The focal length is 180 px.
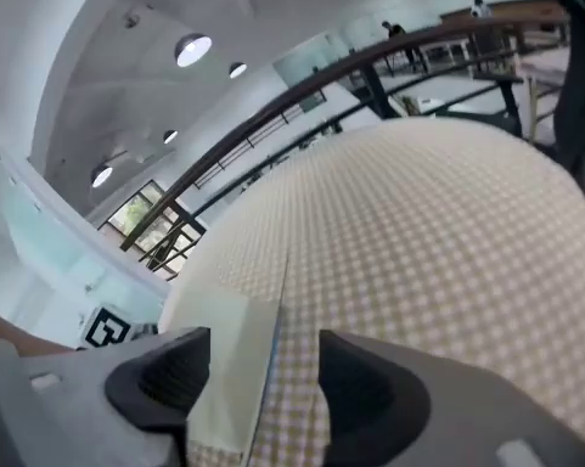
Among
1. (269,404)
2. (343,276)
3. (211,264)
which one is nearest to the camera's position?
(269,404)

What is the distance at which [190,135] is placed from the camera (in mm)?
6559

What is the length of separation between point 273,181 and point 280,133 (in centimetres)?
745.8

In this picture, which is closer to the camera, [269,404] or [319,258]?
[269,404]

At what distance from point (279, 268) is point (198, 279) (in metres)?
0.31

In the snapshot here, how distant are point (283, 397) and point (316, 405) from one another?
0.143ft

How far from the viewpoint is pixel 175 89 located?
14.264 feet

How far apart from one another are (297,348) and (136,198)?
7.56 meters

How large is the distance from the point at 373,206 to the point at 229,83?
8405mm

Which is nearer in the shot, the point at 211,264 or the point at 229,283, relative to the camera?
the point at 229,283

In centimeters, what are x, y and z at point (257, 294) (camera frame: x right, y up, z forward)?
(-6.5, -11.8, 33.3)

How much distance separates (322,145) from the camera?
2.195ft

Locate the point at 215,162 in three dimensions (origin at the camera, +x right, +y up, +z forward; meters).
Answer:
(-0.425, 0.412, 0.941)

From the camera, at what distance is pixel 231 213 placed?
2.363 feet

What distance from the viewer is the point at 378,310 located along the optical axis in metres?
0.21

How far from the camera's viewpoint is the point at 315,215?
0.40 metres

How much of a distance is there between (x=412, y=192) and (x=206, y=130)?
848.5 centimetres

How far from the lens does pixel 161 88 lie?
3753 mm

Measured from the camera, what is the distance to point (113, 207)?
3920 mm

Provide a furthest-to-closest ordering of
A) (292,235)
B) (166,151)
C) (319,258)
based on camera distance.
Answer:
1. (166,151)
2. (292,235)
3. (319,258)

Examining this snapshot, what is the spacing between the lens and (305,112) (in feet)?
22.01

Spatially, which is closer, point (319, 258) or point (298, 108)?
point (319, 258)

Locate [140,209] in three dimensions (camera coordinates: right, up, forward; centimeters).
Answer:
(-541.1, 91.1, 517.4)
